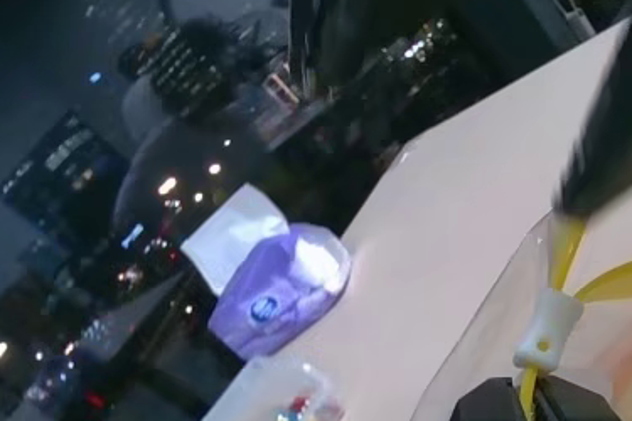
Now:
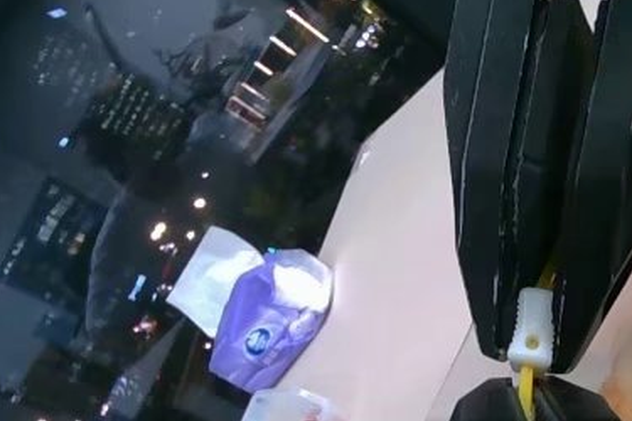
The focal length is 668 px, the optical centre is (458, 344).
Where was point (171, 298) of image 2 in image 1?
[186, 247]
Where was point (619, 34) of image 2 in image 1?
moved
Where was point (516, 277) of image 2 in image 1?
moved
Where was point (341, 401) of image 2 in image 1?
[339, 384]
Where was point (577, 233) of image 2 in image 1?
moved
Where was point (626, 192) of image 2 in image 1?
moved
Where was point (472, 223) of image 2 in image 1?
moved
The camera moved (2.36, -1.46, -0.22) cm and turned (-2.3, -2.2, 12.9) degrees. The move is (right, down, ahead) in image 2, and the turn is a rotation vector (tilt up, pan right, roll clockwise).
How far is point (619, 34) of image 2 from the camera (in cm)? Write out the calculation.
Same point in image 1: it moved, so can't triangulate
Estimated depth ~ 8.5 cm
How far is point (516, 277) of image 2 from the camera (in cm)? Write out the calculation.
Same point in image 1: it moved, so can't triangulate
Estimated depth ~ 9.5 cm
